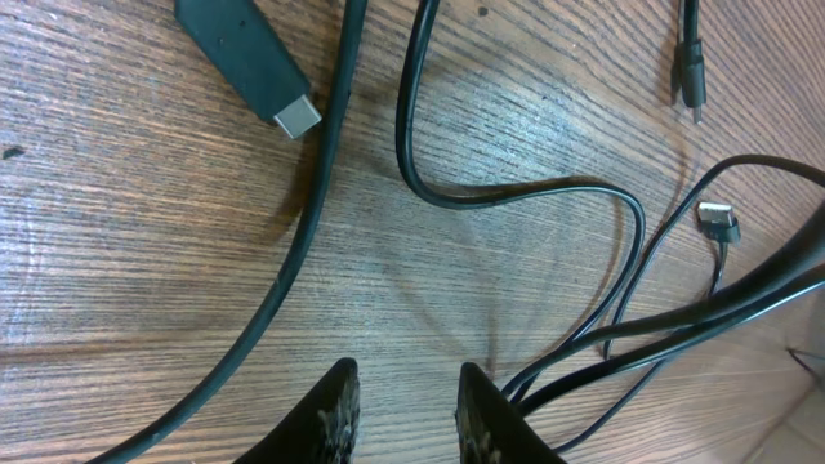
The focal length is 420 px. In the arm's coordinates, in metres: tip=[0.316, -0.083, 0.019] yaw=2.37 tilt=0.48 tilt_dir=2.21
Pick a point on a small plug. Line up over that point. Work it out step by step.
Small plug: pixel (717, 218)
Where the gripper would land: (356, 295)
Offset right in the picture: about 0.172 m
Offset up in the picture: about -0.012 m (measured in the arm's xy plane; from this camera angle, the point appears above the landing spot)
Picture right, in the arm's axes = (cos(yaw), sin(yaw)) = (cos(2.37), sin(2.37)) = (-0.717, 0.697)
Picture up, in the arm's axes = (-sin(yaw), cos(yaw)) = (-0.697, -0.717)
Move = offset right * picture right + offset up * picture up = 0.172 * (-0.717, 0.697) + (-0.012) * (-0.697, -0.717) = (-0.115, 0.128) m
Target = tip + move = (0.316, -0.083) + (-0.115, 0.128) = (0.201, 0.045) m
Length of the move = sqrt((-0.115)^2 + 0.128^2) = 0.172 m
Lined up before moving (within 0.02 m)? 0.172 >= 0.02, so no
